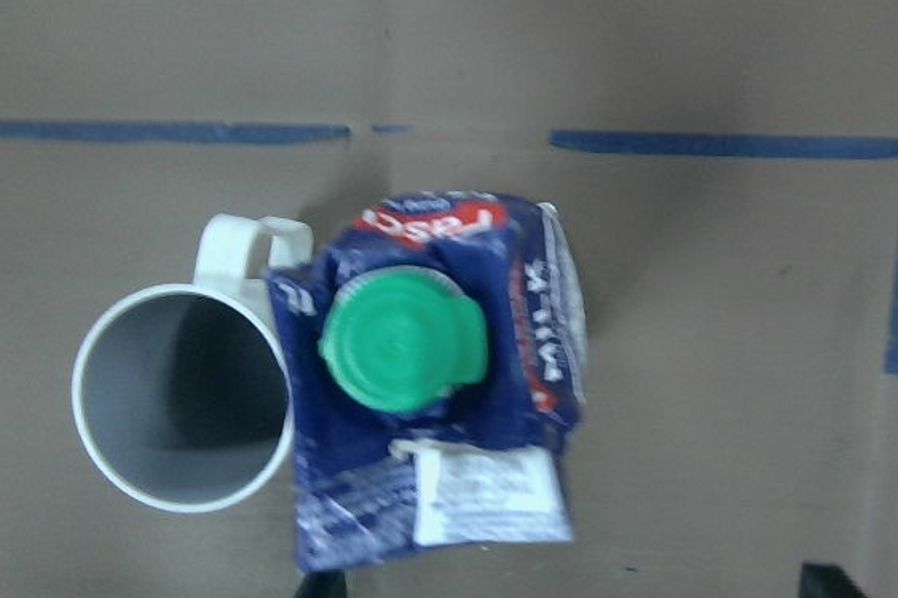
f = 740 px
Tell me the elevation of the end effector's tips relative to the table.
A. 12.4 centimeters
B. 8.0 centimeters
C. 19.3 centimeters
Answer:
C
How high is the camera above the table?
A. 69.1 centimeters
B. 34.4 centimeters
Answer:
B
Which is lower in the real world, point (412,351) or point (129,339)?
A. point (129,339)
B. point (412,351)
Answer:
A
